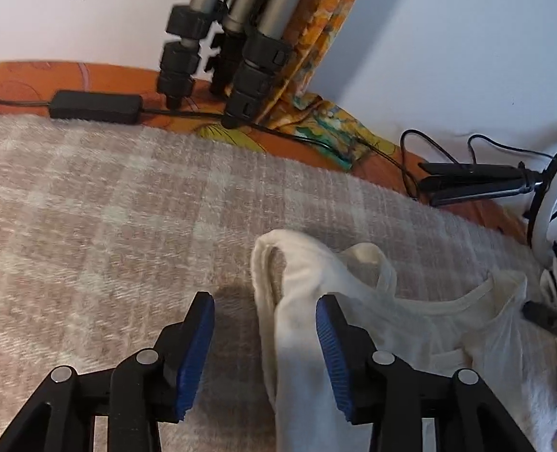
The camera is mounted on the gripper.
What's the depth of the spot at column 434, row 201 in this frame?

Roughly 8.0 inches.

Checking: how far is the spot at column 476, row 257 from the beige plaid woollen blanket located at column 46, row 235?

About 10.9 inches apart.

Let me know the depth of the spot at column 29, row 208.

3.8 inches from the camera.

what depth is the beige plaid woollen blanket located at column 46, row 235 at

Looks like 3.7 inches.

Which is the far one, the cream knit undershirt located at column 402, row 322 or the spot at column 394, row 144?

the spot at column 394, row 144

How much farther from the viewer is the spot at column 476, row 257 than the spot at column 289, row 343?

The spot at column 476, row 257 is farther by 3.3 inches.

What distance is the spot at column 490, row 145 from the camera at?

10.2 inches, roughly.

